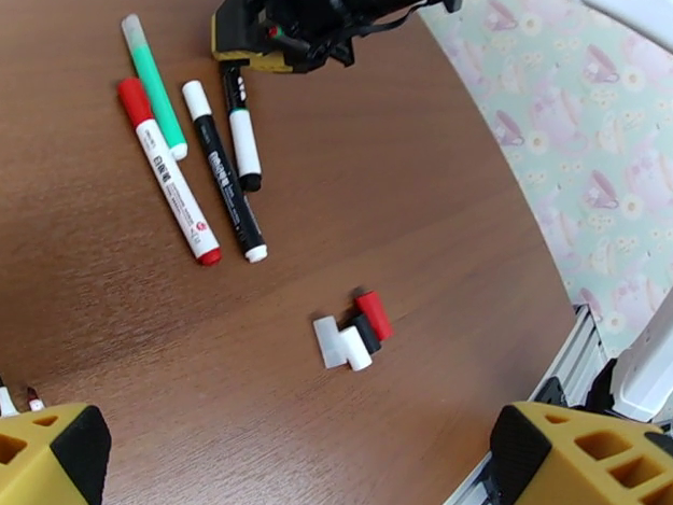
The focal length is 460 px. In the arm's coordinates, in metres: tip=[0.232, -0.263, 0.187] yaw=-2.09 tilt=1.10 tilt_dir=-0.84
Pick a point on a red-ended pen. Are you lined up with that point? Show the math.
Red-ended pen: pixel (199, 237)
Spot straight below the gripper: (138, 430)
Gap right in the picture ≈ 0.023 m
Gap up in the picture ≈ 0.124 m
Picture right, in the arm's axes = (cos(yaw), sin(yaw)) = (cos(-2.09), sin(-2.09)) = (-0.496, -0.868)
Picture up, in the arm's axes = (-sin(yaw), cos(yaw)) = (0.868, -0.496)
Move = gap right × picture right + gap up × picture up = 0.023 × (-0.496, -0.868) + 0.124 × (0.868, -0.496) = (0.096, -0.081) m
Target = tip + move = (0.232, -0.263) + (0.096, -0.081) = (0.328, -0.344) m
Length of the move = √(0.096² + (-0.081)²) = 0.126 m
Lined up (within 0.02 m)? 0.126 ≥ 0.02, so no
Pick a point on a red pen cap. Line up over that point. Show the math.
Red pen cap: pixel (131, 90)
Spot straight below the gripper: (138, 430)
Gap right in the picture ≈ -0.045 m
Gap up in the picture ≈ 0.218 m
Picture right, in the arm's axes = (cos(yaw), sin(yaw)) = (cos(-2.09), sin(-2.09)) = (-0.496, -0.868)
Picture up, in the arm's axes = (-sin(yaw), cos(yaw)) = (0.868, -0.496)
Move = gap right × picture right + gap up × picture up = -0.045 × (-0.496, -0.868) + 0.218 × (0.868, -0.496) = (0.212, -0.069) m
Target = tip + move = (0.232, -0.263) + (0.212, -0.069) = (0.444, -0.332) m
Length of the move = √(0.212² + (-0.069)²) = 0.223 m
Lined up already (within 0.02 m)? 0.223 ≥ 0.02, so no
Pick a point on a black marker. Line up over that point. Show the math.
Black marker: pixel (248, 232)
Spot straight below the gripper: (138, 430)
Gap right in the picture ≈ 0.057 m
Gap up in the picture ≈ 0.138 m
Picture right, in the arm's axes = (cos(yaw), sin(yaw)) = (cos(-2.09), sin(-2.09)) = (-0.496, -0.868)
Picture up, in the arm's axes = (-sin(yaw), cos(yaw)) = (0.868, -0.496)
Move = gap right × picture right + gap up × picture up = 0.057 × (-0.496, -0.868) + 0.138 × (0.868, -0.496) = (0.092, -0.118) m
Target = tip + move = (0.232, -0.263) + (0.092, -0.118) = (0.324, -0.381) m
Length of the move = √(0.092² + (-0.118)²) = 0.150 m
Lined up already (within 0.02 m)? 0.150 ≥ 0.02, so no
